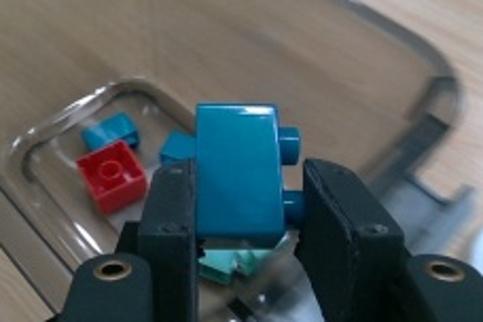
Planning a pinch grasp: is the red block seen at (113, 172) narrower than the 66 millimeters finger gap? yes
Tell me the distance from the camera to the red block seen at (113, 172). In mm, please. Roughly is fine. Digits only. 275
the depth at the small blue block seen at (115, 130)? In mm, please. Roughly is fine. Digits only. 291
